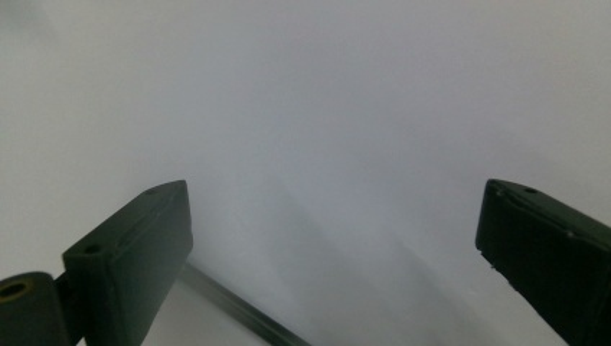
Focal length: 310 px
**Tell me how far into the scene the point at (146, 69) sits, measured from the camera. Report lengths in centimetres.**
Estimated at 20.9 centimeters.

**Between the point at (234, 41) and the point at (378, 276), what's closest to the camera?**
The point at (378, 276) sits closer.

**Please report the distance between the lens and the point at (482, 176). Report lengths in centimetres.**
It's roughly 14.7 centimeters from the lens.

